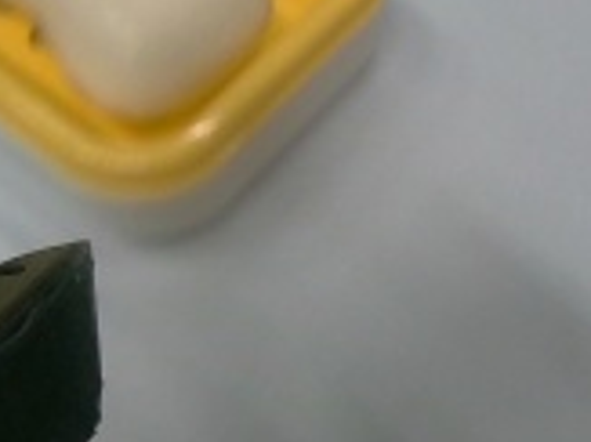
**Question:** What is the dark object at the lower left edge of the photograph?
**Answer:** Apparently a gripper finger

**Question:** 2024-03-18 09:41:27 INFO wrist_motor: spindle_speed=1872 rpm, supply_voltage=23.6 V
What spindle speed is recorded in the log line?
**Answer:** 1872 rpm

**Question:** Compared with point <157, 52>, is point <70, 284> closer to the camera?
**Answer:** yes

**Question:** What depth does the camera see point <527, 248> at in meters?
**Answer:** Point <527, 248> sits about 0.192 m away.

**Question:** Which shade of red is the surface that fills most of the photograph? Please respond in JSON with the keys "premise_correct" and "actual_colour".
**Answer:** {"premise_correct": false, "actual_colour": "grey"}

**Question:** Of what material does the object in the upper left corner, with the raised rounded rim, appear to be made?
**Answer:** Glossy plastic or glazed ceramic

